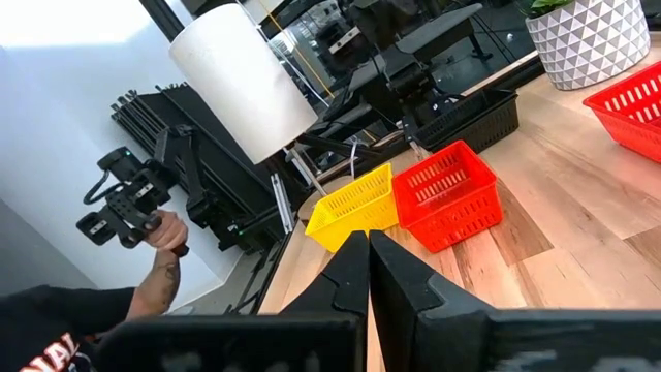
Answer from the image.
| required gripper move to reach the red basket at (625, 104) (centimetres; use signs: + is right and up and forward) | (29.9, 1.2, 27.2) |
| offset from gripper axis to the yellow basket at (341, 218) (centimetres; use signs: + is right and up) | (-0.5, -16.1) |
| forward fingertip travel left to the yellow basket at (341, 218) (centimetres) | 34.9 |
